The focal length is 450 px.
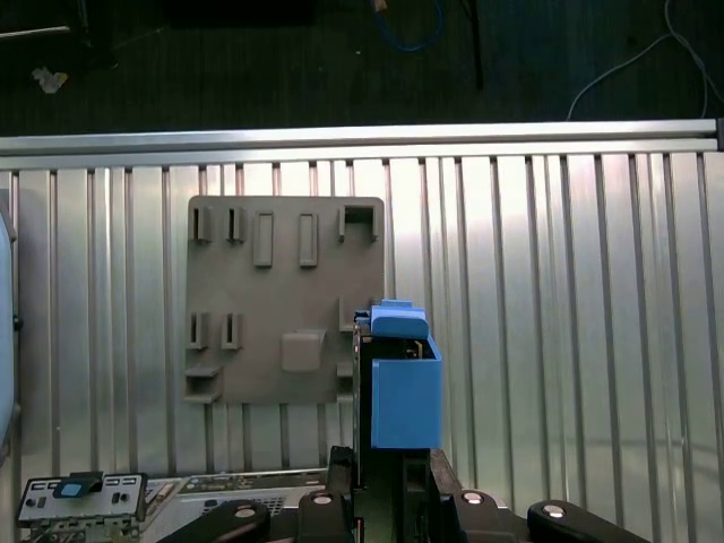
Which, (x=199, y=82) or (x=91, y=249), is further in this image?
(x=199, y=82)

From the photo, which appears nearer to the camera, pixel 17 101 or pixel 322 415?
pixel 322 415

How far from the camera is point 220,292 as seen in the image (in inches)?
18.24

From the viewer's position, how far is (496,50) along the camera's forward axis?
4.408 ft

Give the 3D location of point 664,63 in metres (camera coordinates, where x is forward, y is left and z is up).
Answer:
(1.368, -0.934, 0.659)

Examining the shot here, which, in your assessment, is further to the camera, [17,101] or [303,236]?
[17,101]

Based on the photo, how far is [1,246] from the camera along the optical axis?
1.389 feet

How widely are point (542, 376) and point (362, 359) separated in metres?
0.412

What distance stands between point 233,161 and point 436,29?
3.677ft

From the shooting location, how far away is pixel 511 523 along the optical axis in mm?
104

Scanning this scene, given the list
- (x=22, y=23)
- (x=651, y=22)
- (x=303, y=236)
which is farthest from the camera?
(x=651, y=22)

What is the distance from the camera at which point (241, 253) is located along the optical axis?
18.30 inches

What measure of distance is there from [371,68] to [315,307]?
1.082 m

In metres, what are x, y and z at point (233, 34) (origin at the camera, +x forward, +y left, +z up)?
(1.314, 0.382, 0.718)

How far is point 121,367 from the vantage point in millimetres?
467

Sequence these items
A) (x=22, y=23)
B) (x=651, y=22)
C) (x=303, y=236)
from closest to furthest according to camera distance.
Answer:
(x=303, y=236) < (x=22, y=23) < (x=651, y=22)

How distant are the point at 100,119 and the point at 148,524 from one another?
1.285 metres

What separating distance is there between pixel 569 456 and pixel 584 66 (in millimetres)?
1294

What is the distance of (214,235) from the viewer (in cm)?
46.3

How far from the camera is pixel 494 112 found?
1337 mm

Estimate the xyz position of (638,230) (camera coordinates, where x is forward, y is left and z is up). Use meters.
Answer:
(0.495, -0.308, 0.052)

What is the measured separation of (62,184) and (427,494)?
1.670 ft

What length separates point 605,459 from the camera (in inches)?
19.03
